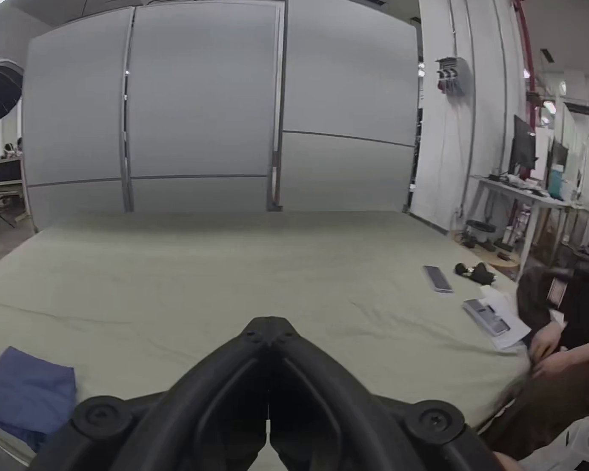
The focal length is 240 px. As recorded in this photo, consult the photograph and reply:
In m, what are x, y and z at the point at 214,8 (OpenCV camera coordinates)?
(-0.484, -1.467, 1.027)

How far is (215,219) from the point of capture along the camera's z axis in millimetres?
1078

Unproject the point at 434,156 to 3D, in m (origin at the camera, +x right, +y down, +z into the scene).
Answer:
(1.559, -0.831, 2.298)

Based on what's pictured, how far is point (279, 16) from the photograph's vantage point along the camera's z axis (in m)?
1.167

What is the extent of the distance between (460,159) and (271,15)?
6.995 ft

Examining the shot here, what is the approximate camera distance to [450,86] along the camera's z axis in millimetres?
1759

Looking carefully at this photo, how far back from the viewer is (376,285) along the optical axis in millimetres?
703

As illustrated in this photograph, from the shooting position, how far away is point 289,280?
0.694 m

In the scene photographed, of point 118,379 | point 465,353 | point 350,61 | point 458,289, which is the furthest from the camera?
point 350,61

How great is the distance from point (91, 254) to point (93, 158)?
1.015 meters

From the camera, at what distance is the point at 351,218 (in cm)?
126.1

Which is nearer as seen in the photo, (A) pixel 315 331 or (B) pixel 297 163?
(A) pixel 315 331

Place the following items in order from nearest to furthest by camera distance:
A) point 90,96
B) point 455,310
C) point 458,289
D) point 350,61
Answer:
point 455,310, point 458,289, point 90,96, point 350,61

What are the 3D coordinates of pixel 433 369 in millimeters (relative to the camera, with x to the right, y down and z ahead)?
(301, 292, 419)

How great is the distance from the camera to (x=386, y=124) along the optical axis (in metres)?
1.679

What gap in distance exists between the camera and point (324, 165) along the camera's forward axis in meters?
1.662

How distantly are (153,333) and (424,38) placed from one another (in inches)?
136.71

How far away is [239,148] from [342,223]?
830 mm

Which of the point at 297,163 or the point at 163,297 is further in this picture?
the point at 297,163

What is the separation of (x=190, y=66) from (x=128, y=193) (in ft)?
3.096

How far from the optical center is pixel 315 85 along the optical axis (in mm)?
1417

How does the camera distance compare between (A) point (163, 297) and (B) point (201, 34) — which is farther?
(B) point (201, 34)

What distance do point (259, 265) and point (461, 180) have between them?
233.5 cm
